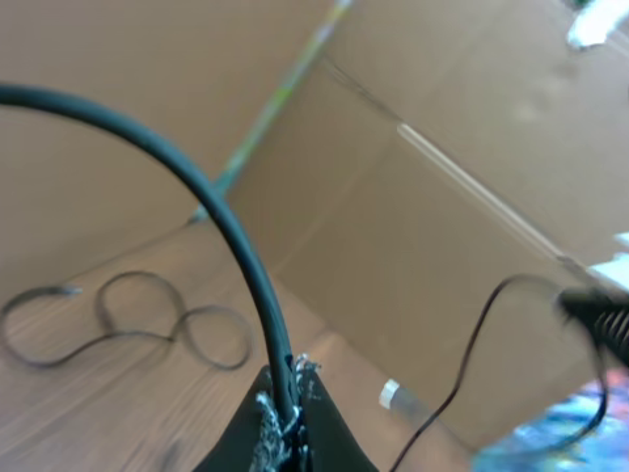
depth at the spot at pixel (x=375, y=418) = 84 cm
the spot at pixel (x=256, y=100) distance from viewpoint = 77 cm
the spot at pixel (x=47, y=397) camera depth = 51 cm
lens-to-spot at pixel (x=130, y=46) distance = 42 cm
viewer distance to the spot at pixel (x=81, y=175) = 50 cm
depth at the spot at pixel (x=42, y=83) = 37 cm
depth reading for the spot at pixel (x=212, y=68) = 58 cm
